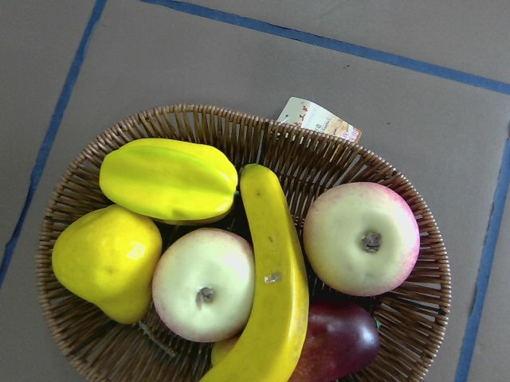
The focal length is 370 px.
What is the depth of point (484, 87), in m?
0.332
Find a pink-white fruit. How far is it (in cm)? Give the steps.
Location: (360, 231)
Edge pixels: (304, 239), (419, 239)
Apparent size = 419 − 304 = 115 px
Actual size ≈ 7.6 cm
Depth = focal length × actual size ÷ apparent size = 370 × 7.6 ÷ 115 = 24.5 cm
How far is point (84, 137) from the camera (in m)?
0.336
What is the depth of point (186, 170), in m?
0.259
